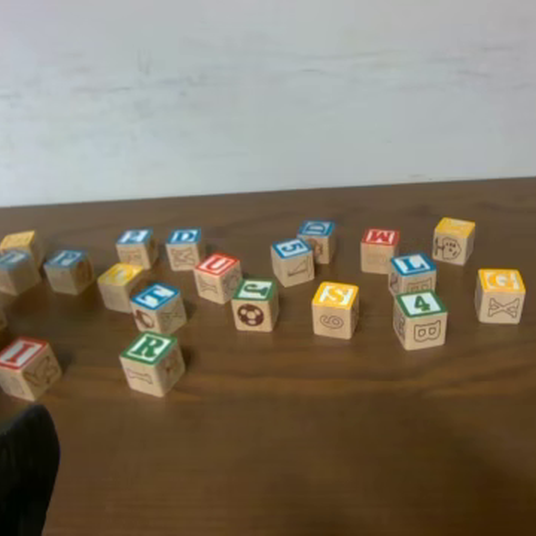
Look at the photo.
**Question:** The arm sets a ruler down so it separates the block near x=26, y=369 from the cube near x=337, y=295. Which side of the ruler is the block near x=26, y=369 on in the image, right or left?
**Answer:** left

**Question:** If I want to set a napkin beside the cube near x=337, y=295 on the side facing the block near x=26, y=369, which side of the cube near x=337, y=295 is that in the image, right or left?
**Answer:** left

